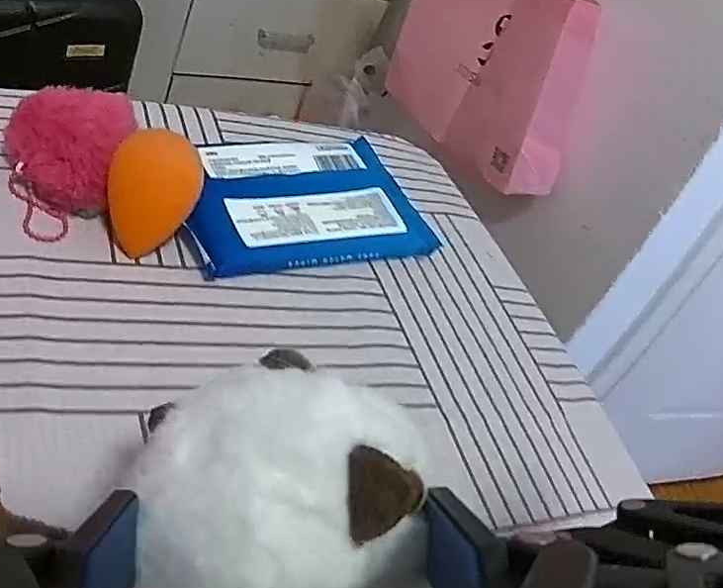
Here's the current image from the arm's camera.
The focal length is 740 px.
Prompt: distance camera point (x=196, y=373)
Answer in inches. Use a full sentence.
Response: The camera is separated from point (x=196, y=373) by 10.6 inches.

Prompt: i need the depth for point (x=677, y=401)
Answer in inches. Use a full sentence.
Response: Looking through the camera, point (x=677, y=401) is about 44.6 inches away.

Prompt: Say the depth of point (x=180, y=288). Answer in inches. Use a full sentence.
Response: Point (x=180, y=288) appears at a camera distance of 11.8 inches.

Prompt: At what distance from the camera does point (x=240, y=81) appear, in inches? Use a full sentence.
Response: In this image, the depth of point (x=240, y=81) is roughly 47.5 inches.

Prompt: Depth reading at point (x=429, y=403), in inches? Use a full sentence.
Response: The depth of point (x=429, y=403) is 12.3 inches.

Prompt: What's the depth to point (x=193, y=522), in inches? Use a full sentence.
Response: The picture puts point (x=193, y=522) at a depth of 5.5 inches.

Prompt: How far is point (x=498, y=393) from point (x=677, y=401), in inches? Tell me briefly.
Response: Straight-line distance, point (x=498, y=393) to point (x=677, y=401): 36.5 inches.

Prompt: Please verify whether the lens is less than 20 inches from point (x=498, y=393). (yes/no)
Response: Yes.

